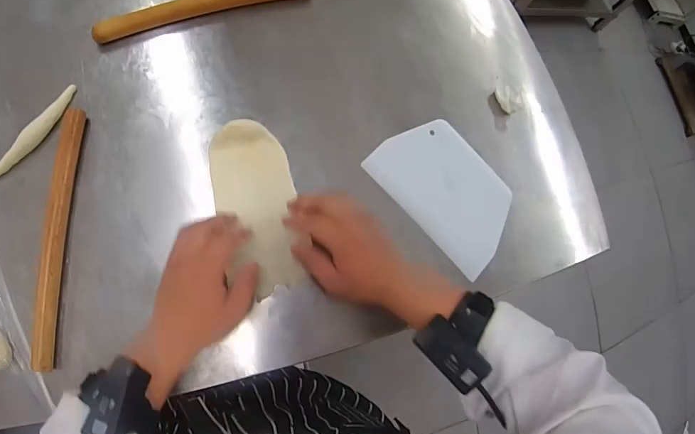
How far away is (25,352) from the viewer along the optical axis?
37.6 centimetres

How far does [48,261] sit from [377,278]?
1.149 feet

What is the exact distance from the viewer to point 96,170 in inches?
17.56

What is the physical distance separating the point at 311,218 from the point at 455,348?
179mm

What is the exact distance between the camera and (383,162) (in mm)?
509

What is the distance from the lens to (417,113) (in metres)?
0.536

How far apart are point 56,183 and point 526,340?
50.4 cm

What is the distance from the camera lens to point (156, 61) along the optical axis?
488 mm

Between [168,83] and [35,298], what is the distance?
0.985 ft

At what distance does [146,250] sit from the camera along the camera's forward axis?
433 millimetres

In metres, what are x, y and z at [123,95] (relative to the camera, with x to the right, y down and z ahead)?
(-0.264, -0.155, 0.467)

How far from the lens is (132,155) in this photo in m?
0.455

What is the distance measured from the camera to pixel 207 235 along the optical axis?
383 millimetres

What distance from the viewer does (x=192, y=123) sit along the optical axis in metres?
0.480

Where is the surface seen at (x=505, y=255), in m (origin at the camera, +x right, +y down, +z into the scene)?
(0.202, 0.045, 0.531)

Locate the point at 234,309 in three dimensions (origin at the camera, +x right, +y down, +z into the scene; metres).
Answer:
(-0.098, 0.081, 0.367)
